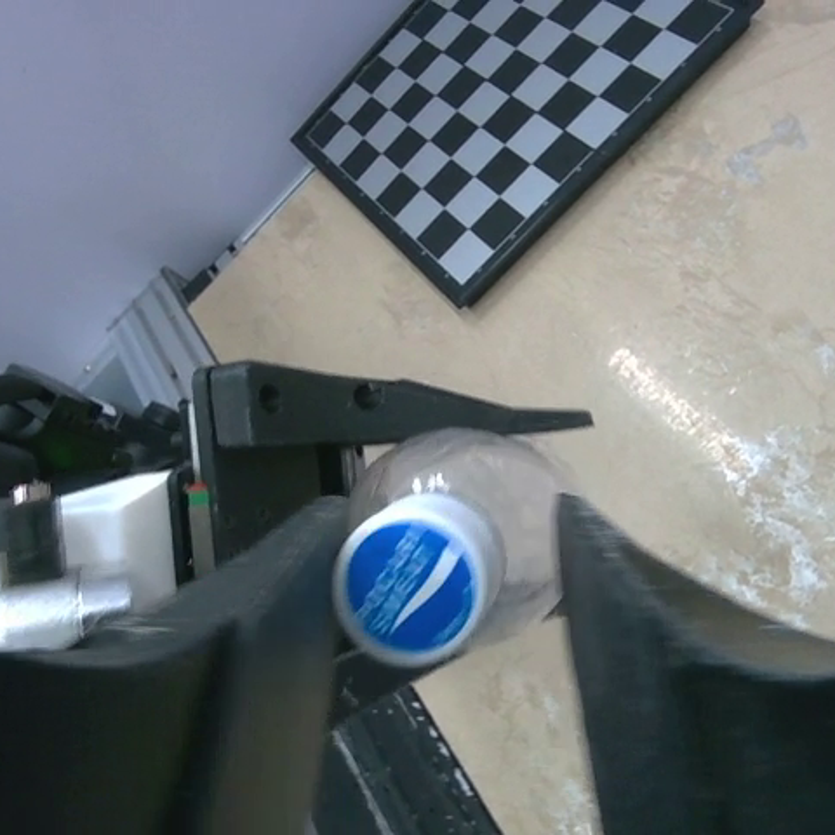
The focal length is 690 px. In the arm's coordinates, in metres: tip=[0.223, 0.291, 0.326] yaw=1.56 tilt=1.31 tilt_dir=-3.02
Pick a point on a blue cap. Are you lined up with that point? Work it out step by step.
Blue cap: at (414, 587)
Going straight down, the gripper lands at: (686, 642)
Offset right in the image ≈ 0.002 m
Offset up in the image ≈ -0.020 m, after correcting for the viewing angle (in raw pixels, the point is above the landing spot)
Image right, in the arm's axes = (cos(yaw), sin(yaw)) = (cos(1.56), sin(1.56)) = (0.011, 1.000)
Image up, in the arm's axes = (-sin(yaw), cos(yaw)) = (-1.000, 0.011)
Move = offset right × image right + offset up × image up = 0.002 × (0.011, 1.000) + (-0.020) × (-1.000, 0.011) = (0.020, 0.002) m
Goal = tip + move = (0.223, 0.291) + (0.020, 0.002) = (0.243, 0.293) m
Distance to move = √(0.020² + 0.002²) = 0.02010 m
Lined up (within 0.02 m)? 0.02010 ≥ 0.02, so no
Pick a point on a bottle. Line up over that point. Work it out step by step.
Bottle: at (449, 555)
Going straight down, the gripper lands at: (686, 642)
Offset right in the image ≈ 0.009 m, after correcting for the viewing angle (in raw pixels, the point is left of the landing spot)
Offset up in the image ≈ -0.015 m, after correcting for the viewing angle (in raw pixels, the point is above the landing spot)
Image right, in the arm's axes = (cos(yaw), sin(yaw)) = (cos(1.56), sin(1.56)) = (0.011, 1.000)
Image up, in the arm's axes = (-sin(yaw), cos(yaw)) = (-1.000, 0.011)
Move = offset right × image right + offset up × image up = 0.009 × (0.011, 1.000) + (-0.015) × (-1.000, 0.011) = (0.015, 0.009) m
Goal = tip + move = (0.223, 0.291) + (0.015, 0.009) = (0.238, 0.300) m
Distance to move = √(0.015² + 0.009²) = 0.017 m
Lined up already (within 0.02 m)? 0.017 < 0.02, so yes
